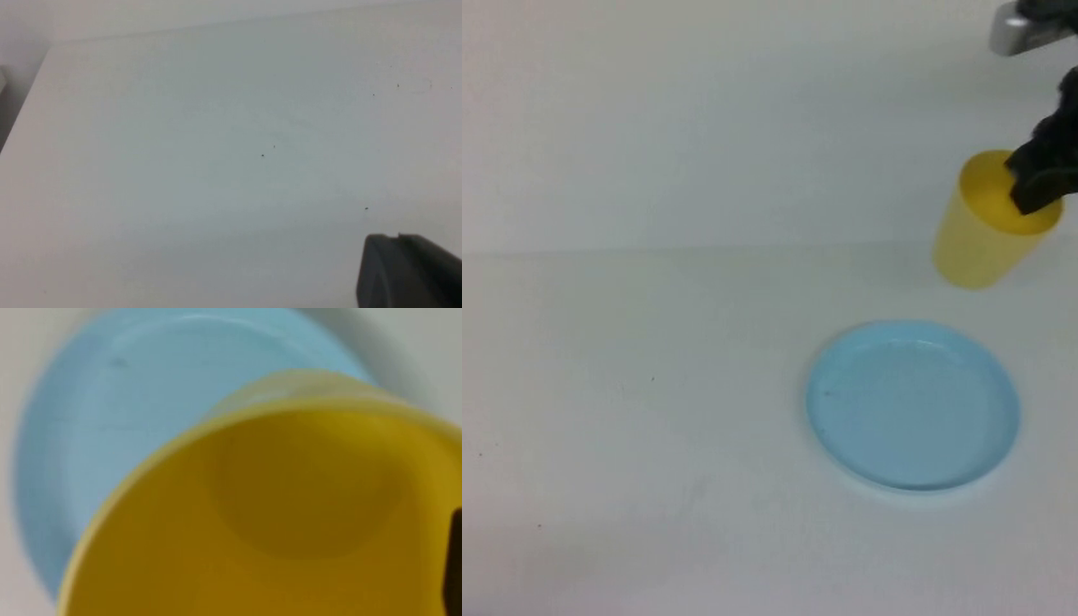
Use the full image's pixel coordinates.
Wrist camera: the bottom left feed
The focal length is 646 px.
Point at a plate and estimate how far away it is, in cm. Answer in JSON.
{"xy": [134, 389], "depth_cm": 33.0}
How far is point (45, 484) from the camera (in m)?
0.326
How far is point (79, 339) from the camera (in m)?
0.330
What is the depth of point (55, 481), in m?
0.326
